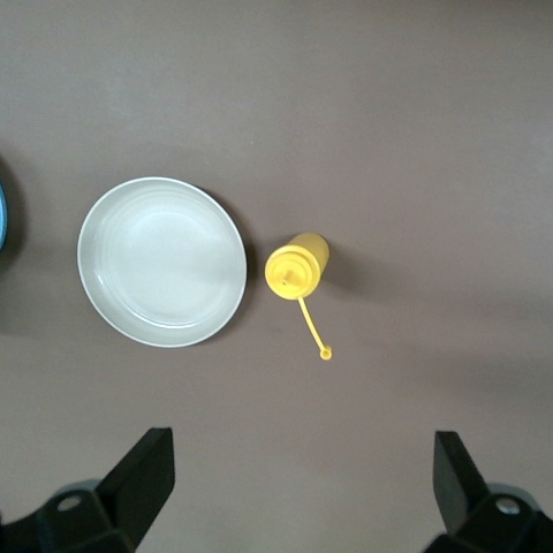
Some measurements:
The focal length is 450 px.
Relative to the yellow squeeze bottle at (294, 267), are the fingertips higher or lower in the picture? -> Lower
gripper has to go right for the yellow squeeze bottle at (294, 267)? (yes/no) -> No
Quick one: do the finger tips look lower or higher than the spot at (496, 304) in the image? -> Lower
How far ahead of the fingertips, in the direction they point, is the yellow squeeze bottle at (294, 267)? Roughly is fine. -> About 21 centimeters
